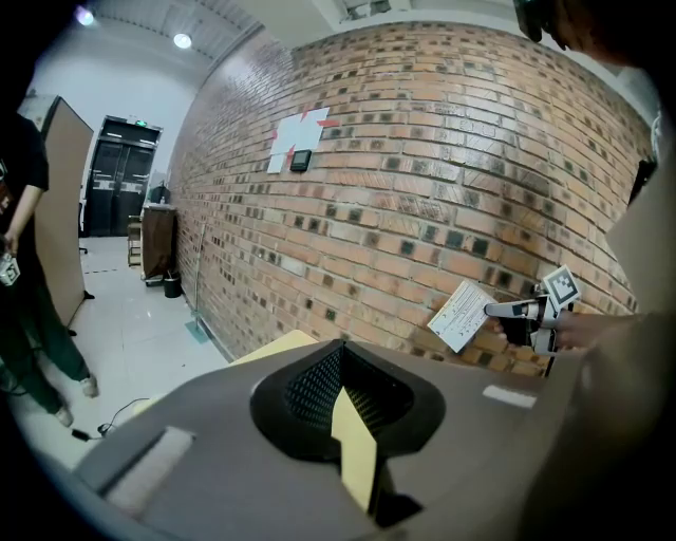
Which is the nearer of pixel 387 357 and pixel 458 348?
pixel 387 357

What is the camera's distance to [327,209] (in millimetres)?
539

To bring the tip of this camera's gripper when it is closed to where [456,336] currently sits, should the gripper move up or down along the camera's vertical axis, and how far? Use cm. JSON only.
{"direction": "down", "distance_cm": 9.8}

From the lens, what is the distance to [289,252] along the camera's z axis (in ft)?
2.080

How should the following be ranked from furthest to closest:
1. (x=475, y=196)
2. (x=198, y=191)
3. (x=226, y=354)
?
(x=198, y=191)
(x=226, y=354)
(x=475, y=196)

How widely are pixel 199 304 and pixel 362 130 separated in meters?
1.887

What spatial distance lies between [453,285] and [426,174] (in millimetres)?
326

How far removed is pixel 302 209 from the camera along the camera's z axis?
58.8 centimetres

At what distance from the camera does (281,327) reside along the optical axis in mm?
699

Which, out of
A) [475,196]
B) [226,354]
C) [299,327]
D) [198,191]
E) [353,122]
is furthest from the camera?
[198,191]

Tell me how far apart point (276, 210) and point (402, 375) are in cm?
73.1

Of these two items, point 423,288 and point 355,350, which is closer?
point 355,350

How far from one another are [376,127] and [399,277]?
510 millimetres

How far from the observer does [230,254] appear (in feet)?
2.819

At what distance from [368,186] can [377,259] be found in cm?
23.4

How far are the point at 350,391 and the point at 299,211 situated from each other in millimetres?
608

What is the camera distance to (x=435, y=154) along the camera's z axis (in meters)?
0.368

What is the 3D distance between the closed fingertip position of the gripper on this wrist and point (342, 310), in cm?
44.9

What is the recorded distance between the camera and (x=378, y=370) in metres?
0.070

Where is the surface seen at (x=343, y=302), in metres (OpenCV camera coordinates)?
(0.015, 0.125, 0.543)

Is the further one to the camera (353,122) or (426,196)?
(353,122)

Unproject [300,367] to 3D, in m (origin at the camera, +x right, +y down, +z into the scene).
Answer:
(-0.019, 0.049, 0.069)

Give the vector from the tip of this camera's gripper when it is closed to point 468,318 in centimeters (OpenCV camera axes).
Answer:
(26.8, 5.8, 16.7)

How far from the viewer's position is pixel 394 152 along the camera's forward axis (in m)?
0.420

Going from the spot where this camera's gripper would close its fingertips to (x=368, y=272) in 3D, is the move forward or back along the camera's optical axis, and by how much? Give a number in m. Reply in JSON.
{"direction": "forward", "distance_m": 0.386}

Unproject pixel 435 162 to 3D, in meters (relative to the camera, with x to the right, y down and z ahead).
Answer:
(0.279, -0.303, 0.371)

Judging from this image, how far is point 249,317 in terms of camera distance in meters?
0.819
